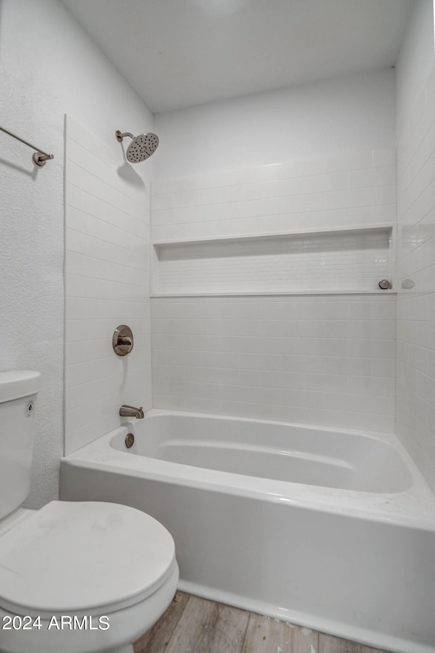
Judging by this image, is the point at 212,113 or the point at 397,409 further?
the point at 212,113

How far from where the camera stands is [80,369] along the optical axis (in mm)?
1437

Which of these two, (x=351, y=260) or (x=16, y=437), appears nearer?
(x=16, y=437)

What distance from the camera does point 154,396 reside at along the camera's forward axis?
2.08 meters

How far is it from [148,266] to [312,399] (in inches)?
53.8

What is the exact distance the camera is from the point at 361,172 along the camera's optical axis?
1680 millimetres

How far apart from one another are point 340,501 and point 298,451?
75 cm

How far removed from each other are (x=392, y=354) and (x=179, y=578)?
1.49 meters

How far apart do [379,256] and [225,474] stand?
143 cm

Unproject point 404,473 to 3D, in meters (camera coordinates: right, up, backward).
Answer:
(0.80, -0.63, -1.27)

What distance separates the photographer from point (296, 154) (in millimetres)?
1802

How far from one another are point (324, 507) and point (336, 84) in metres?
2.18

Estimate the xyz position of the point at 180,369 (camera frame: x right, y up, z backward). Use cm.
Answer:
(-25, -29, -203)

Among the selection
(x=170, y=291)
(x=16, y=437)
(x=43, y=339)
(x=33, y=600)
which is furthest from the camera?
(x=170, y=291)

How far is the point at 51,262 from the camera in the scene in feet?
4.23

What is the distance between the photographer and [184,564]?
3.87 feet

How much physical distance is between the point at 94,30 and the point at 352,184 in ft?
5.04

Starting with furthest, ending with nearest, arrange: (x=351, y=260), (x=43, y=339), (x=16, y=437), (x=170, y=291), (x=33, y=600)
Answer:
1. (x=170, y=291)
2. (x=351, y=260)
3. (x=43, y=339)
4. (x=16, y=437)
5. (x=33, y=600)

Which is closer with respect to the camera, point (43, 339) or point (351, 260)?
point (43, 339)

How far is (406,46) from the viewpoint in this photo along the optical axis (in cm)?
145

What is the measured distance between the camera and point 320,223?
174cm

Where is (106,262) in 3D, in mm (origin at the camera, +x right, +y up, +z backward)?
(-605, 350, -1618)

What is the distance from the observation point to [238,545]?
1101 millimetres
